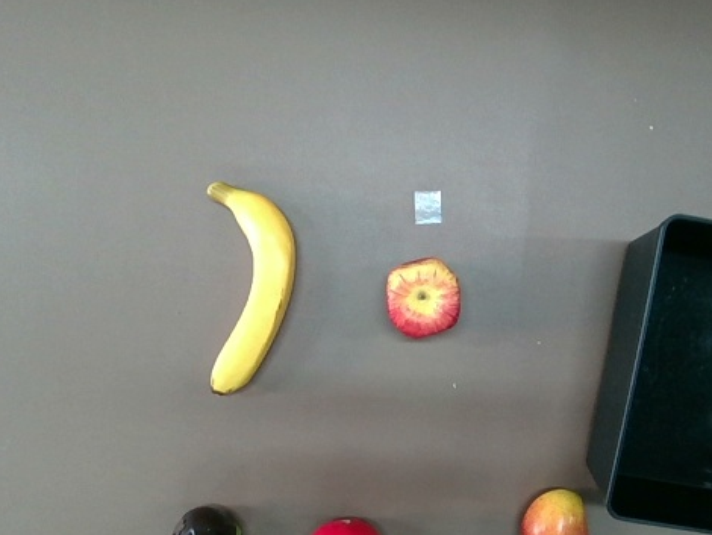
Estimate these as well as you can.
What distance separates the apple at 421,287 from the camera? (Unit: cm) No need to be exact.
49 centimeters.
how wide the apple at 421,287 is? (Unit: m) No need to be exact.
0.06 meters.
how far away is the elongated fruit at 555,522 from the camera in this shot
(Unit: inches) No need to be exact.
21 inches.
